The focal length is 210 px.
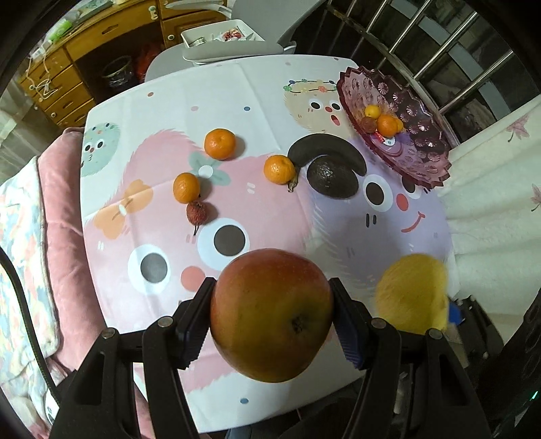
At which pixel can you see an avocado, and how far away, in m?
(332,177), 0.255 m

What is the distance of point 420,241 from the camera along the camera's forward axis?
12.45 inches

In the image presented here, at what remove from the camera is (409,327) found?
98 millimetres

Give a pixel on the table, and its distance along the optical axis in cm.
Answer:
(271, 84), 32.5 cm

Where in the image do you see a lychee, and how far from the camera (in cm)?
(197,213), 24.0 cm

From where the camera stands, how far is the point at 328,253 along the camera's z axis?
284 mm

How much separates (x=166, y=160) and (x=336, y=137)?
0.857ft

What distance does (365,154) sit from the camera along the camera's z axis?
327 mm

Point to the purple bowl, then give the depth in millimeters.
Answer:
(419, 149), 334 millimeters

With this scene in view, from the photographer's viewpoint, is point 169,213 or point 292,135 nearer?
point 169,213

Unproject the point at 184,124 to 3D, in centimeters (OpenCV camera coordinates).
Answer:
(-13.8, -17.0, 28.6)

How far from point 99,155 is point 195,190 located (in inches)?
8.55

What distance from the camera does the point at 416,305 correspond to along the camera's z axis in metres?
0.10

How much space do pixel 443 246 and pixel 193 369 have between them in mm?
510

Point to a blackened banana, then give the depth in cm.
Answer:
(326, 147), 28.6 cm

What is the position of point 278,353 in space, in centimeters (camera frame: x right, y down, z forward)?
(0.3, 4.9, 7.2)

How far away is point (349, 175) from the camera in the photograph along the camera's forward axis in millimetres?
264

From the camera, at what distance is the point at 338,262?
0.28 m

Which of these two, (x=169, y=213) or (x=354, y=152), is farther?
(x=354, y=152)

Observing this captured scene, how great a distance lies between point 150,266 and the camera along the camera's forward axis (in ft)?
0.80

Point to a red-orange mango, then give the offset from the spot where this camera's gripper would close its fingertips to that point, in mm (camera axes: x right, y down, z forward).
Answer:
(271, 316), offset (1, -2, -56)

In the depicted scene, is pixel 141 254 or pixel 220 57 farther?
pixel 220 57

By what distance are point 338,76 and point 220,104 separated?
28.5 centimetres
